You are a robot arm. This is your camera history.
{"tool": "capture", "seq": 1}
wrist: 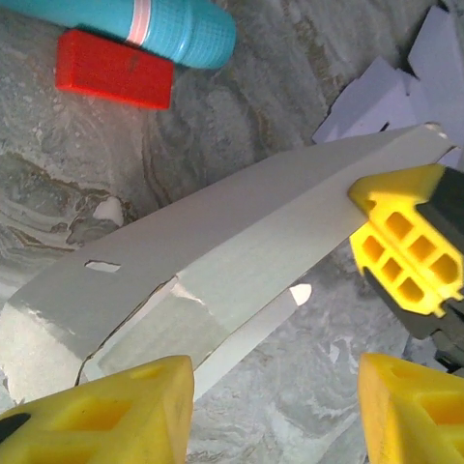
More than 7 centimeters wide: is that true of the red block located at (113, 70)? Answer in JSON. {"value": false}
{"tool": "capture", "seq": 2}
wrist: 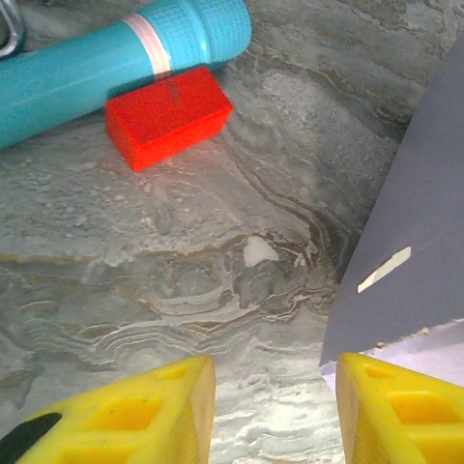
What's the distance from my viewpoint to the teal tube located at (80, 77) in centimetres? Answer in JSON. {"value_cm": 17.7}
